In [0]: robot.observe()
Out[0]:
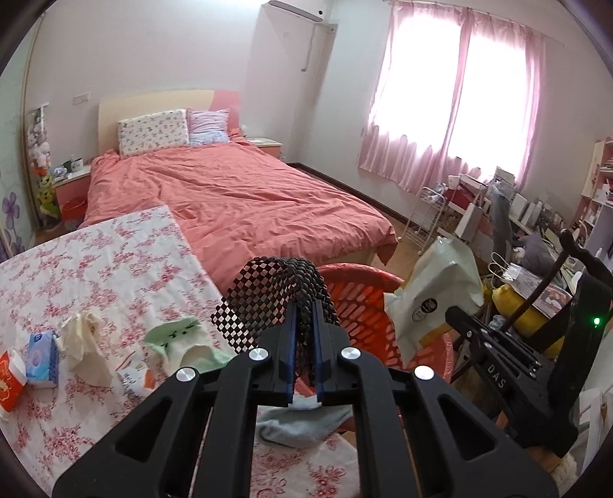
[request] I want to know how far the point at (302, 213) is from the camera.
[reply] About 42.5in.
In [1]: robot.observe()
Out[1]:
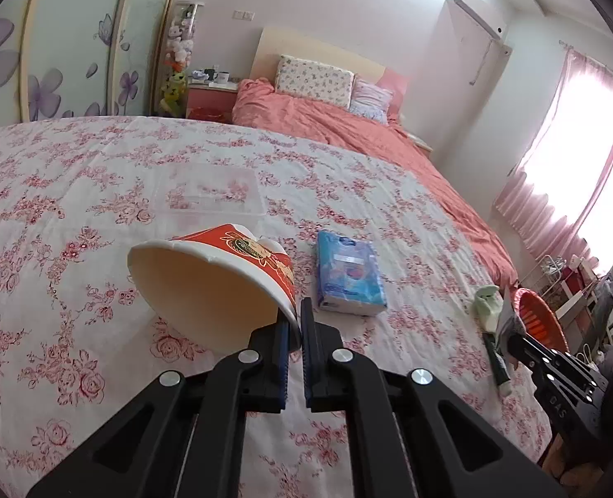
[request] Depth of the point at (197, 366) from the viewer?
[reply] I'd estimate 5.0in.
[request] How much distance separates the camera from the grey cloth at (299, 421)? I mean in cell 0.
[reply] About 6.7in from the camera.
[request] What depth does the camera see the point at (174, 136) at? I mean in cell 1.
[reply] About 12.0in.
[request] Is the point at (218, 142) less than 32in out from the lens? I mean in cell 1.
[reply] Yes
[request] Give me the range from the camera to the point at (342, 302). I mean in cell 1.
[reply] About 7.1in.
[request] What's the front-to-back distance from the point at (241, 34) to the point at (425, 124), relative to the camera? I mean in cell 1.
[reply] Estimated 38.4in.
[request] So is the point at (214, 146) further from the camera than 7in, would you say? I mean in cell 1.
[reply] Yes
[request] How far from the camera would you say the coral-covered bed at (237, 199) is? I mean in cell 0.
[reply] Around 44.1in.
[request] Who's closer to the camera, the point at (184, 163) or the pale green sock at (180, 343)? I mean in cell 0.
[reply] The pale green sock at (180, 343).
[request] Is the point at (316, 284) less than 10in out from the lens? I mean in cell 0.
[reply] Yes
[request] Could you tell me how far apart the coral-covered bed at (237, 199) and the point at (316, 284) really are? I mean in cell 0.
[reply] 42.3in or so.
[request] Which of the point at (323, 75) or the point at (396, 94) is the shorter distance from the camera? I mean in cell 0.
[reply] The point at (396, 94) is nearer.
